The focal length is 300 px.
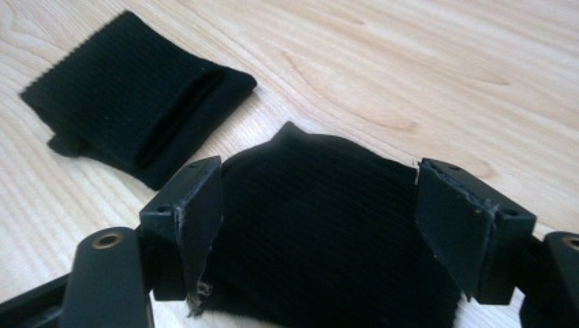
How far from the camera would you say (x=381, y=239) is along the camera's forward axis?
0.122 metres

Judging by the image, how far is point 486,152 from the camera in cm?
15.0

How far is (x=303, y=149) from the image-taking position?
0.146 meters

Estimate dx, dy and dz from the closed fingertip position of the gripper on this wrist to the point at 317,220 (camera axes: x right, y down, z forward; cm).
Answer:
(0.4, 1.9, 1.8)

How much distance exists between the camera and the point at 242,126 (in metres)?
0.167

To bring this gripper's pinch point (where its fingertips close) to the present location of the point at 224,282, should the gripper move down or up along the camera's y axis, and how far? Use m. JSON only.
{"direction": "down", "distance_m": 0.037}

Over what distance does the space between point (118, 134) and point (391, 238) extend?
0.436ft

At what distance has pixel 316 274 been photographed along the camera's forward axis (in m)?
0.119

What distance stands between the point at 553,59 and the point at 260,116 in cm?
18.2

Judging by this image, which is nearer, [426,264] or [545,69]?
[426,264]

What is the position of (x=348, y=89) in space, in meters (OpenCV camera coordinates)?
(0.036, -0.044, 0.177)

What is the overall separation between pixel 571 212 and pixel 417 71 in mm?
104

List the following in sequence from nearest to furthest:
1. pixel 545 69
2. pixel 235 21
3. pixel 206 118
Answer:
pixel 206 118 → pixel 545 69 → pixel 235 21

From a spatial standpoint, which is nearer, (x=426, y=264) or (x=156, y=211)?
(x=156, y=211)

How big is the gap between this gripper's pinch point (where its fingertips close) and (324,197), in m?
0.025

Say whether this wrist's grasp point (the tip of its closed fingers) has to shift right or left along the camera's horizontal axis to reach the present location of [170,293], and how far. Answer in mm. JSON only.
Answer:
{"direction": "left", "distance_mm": 37}

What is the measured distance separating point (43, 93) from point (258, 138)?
10.8 cm

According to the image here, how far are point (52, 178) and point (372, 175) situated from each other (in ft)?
0.544

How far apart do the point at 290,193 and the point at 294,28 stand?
0.132 m

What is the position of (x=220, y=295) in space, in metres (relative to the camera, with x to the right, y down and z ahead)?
(-0.026, 0.050, 0.113)

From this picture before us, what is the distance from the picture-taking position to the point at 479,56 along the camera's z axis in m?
0.185

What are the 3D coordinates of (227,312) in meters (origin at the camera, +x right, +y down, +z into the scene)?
(-0.025, 0.059, 0.118)

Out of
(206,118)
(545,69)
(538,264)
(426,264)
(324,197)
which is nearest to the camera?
(538,264)

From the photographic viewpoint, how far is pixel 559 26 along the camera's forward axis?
19.6 cm

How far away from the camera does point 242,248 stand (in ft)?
0.354

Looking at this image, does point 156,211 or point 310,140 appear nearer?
point 156,211

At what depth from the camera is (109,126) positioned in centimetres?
14.4
